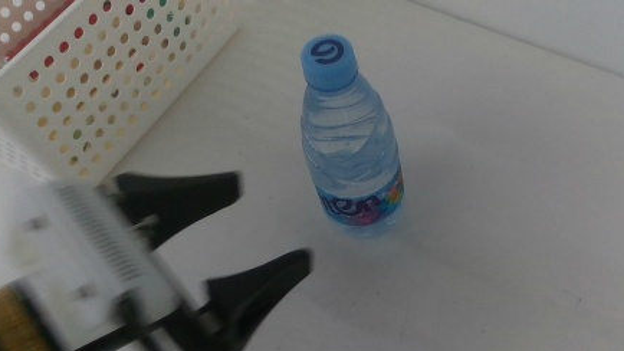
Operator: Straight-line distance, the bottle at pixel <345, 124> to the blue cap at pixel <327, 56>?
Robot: approx. 46 mm
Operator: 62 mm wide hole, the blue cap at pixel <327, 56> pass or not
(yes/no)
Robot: yes
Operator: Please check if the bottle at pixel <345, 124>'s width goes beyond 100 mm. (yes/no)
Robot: no
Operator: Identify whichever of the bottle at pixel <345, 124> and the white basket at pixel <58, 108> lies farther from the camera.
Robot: the white basket
